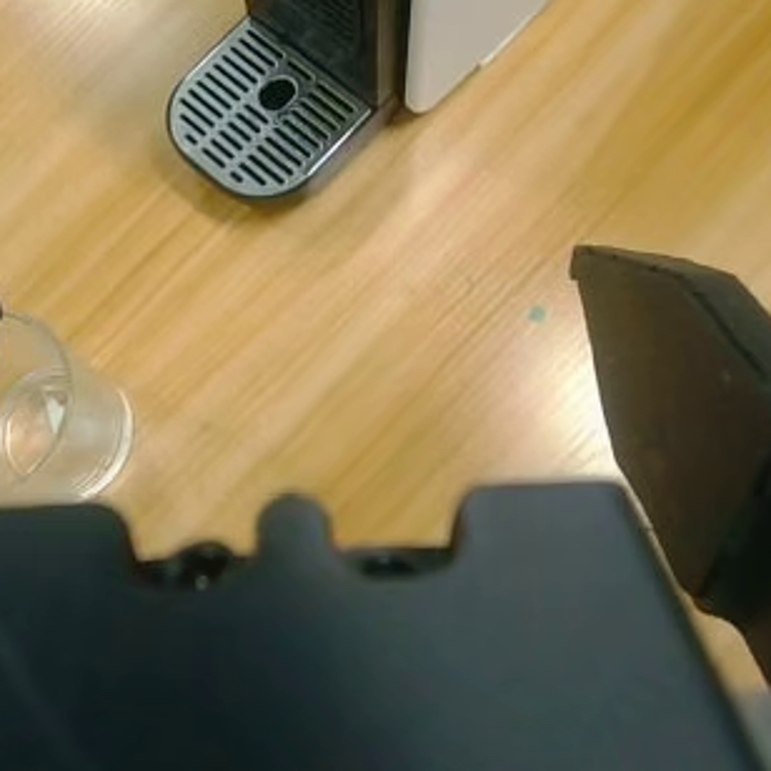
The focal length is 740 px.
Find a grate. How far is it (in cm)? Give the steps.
Pixel: (259, 118)
Edges: (215, 178), (305, 61)
Apparent size = sqrt((305 - 215)**2 + (178 - 61)**2) = 148 px
Real size ~ 7.3 cm
Distance = focal length * real size / apparent size = 740 * 7.3 / 148 = 36.5 cm
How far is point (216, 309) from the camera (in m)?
0.357
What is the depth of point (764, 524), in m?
0.079
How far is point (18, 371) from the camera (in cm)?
34.7
